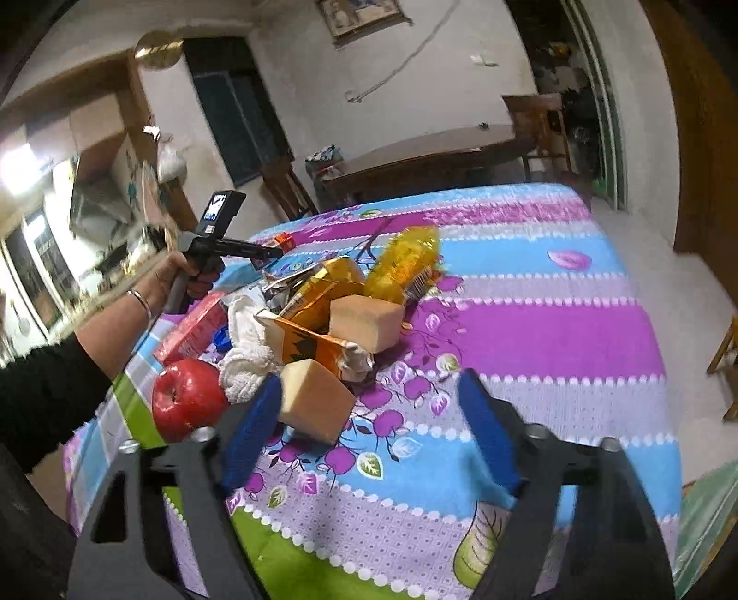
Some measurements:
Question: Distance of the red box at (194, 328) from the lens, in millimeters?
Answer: Around 292 millimeters

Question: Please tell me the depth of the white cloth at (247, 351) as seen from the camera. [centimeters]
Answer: Around 17.4 centimeters

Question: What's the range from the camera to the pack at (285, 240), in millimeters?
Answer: Around 500 millimeters

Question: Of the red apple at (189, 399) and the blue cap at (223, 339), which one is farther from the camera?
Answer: The blue cap

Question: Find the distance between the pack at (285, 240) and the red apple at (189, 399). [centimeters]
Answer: Around 39.7 centimeters

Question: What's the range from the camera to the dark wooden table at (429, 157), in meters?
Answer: Around 0.864 meters

